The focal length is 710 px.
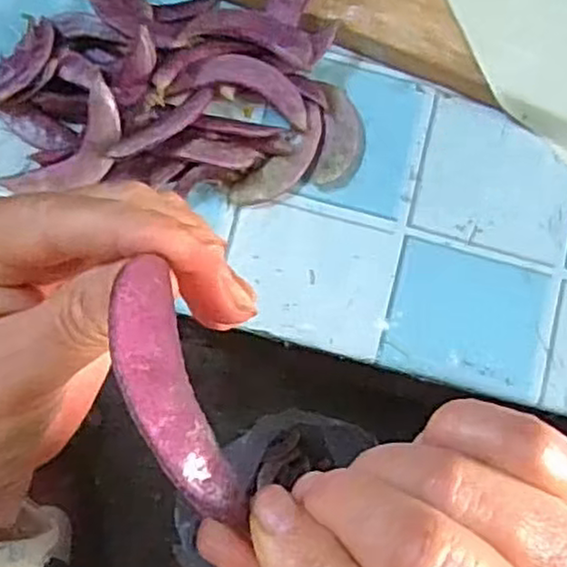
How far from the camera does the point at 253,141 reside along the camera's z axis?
422 mm

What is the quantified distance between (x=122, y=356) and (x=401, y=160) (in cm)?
31.6

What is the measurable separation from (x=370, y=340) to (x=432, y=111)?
0.494ft

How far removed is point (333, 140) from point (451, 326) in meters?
0.13

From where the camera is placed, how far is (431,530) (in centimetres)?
14.1

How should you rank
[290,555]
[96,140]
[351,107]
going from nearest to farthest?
[290,555] < [96,140] < [351,107]

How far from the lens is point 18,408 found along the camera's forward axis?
211 mm

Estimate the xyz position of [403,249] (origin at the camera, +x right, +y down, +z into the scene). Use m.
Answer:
(0.071, -0.020, 0.427)

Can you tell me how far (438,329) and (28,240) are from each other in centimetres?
27.5

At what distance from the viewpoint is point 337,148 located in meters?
0.43

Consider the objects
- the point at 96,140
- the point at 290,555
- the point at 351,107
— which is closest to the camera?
the point at 290,555

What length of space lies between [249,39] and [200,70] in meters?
0.03

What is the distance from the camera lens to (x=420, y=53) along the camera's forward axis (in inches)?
17.34

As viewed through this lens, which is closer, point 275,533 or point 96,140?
point 275,533

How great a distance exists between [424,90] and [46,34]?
0.740 ft

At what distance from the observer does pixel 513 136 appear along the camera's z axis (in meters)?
0.46

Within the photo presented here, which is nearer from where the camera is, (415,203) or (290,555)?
(290,555)

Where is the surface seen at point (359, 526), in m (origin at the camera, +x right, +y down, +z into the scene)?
(0.017, 0.053, 0.151)

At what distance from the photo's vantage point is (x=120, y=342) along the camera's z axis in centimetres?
15.9

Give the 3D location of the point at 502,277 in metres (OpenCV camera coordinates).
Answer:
(0.131, -0.003, 0.428)

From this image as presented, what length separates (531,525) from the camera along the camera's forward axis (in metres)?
0.15

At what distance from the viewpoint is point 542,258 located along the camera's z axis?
0.43 m
